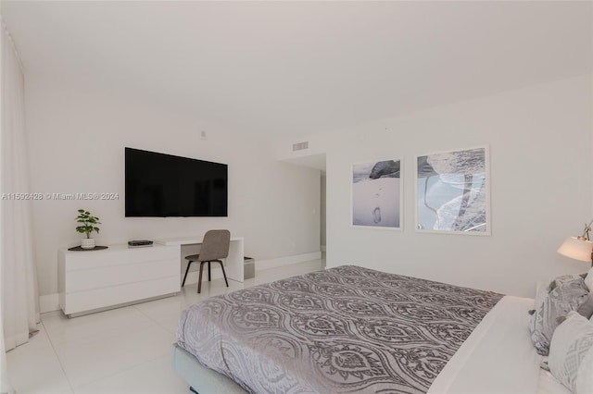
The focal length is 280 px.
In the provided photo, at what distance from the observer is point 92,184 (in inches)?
135

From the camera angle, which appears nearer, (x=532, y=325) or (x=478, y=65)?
(x=532, y=325)

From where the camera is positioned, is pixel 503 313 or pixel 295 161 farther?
pixel 295 161

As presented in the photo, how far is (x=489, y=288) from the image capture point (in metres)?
3.20

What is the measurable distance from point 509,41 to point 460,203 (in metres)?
1.81

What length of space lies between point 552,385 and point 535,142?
2.83 m

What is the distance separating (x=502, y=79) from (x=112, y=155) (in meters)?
4.65

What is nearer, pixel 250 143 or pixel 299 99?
pixel 299 99

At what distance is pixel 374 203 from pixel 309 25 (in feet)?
9.07

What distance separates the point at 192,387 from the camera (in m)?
1.65

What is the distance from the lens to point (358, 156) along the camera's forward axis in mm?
4461

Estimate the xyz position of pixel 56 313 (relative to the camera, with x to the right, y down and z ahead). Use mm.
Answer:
(-2622, 1278, 3000)

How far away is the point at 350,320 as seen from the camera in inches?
60.3

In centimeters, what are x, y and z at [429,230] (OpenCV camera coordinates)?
(176, 45, 363)

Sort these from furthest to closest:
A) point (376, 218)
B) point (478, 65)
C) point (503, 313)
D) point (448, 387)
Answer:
point (376, 218) → point (478, 65) → point (503, 313) → point (448, 387)

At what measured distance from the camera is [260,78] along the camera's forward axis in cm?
293

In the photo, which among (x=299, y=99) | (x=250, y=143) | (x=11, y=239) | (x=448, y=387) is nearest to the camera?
(x=448, y=387)

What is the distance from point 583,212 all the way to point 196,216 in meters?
4.70

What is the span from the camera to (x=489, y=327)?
146cm

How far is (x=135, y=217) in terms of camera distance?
377 centimetres

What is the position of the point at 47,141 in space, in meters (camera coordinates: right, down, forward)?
(-2.82, -0.63, 3.12)

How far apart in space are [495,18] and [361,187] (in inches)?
105

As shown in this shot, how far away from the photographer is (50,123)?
3137mm
